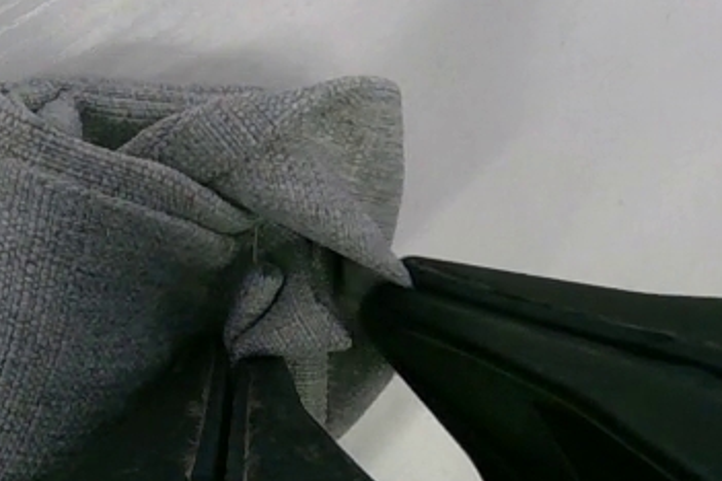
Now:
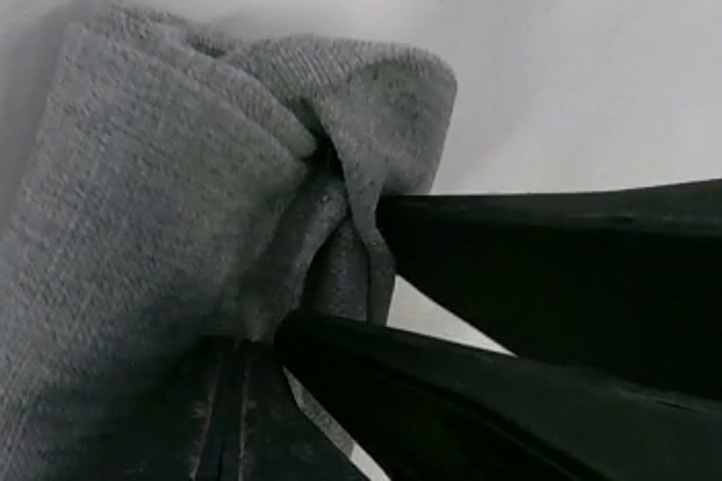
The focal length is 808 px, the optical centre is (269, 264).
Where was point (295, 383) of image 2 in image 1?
moved
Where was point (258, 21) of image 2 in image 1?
[273, 70]
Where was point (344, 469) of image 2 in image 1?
on the gripper
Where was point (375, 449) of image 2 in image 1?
moved
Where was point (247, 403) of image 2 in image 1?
on the gripper
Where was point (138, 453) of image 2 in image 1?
on the gripper
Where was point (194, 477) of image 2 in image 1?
on the gripper
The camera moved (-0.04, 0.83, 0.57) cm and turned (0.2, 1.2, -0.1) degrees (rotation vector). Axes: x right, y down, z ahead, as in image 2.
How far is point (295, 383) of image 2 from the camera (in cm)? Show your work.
Same point in image 1: it moved, so can't triangulate
Depth by eye ≈ 13.3 cm
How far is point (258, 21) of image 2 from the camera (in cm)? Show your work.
Same point in image 1: (273, 70)
Lens distortion: small
Without the rotation = (273, 70) rotated by (-0.2, -1.2, 0.1) degrees = (256, 73)
Disparity in y = 73 - 21 = 52 px
Pixels from centre = 73 - 264 = -191 px
Depth = (focal length · move down - pixels from centre · move ahead) / disparity = (808 · 0.83 - (-191) · 0.57) / 52 = (670.64 - (-108.87)) / 52 = 779.51 / 52 = 15.0 cm
